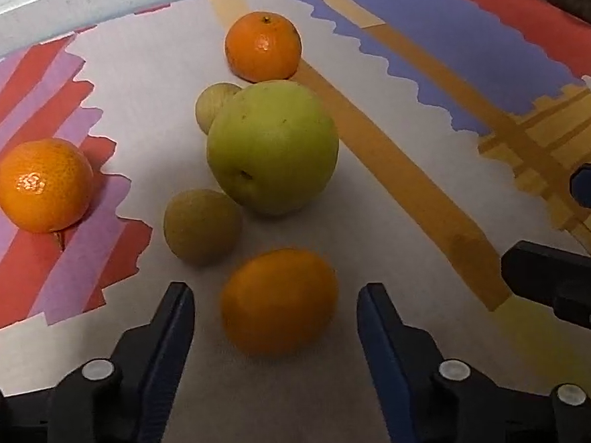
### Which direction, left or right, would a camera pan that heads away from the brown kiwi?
right

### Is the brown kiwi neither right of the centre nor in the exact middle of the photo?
yes

